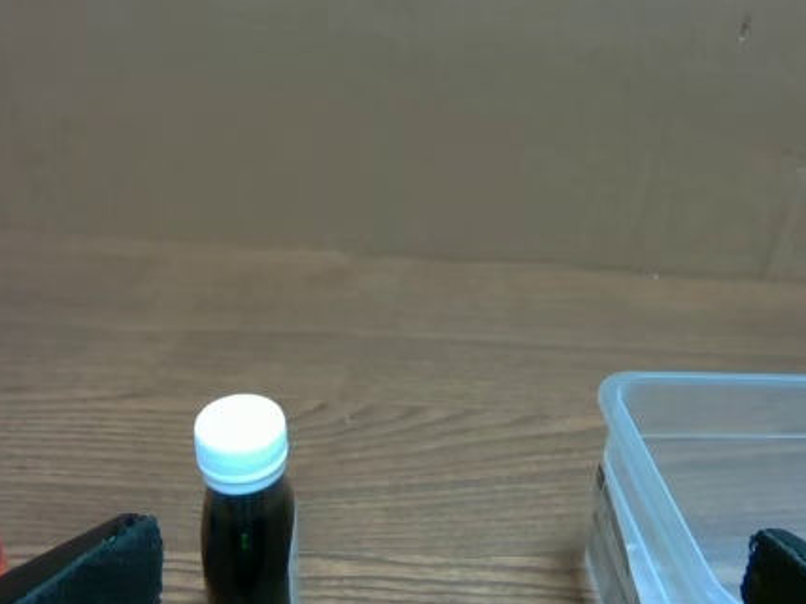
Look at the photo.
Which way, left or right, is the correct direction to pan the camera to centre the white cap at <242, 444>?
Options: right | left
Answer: left
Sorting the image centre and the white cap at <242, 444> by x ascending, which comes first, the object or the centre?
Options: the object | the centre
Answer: the object
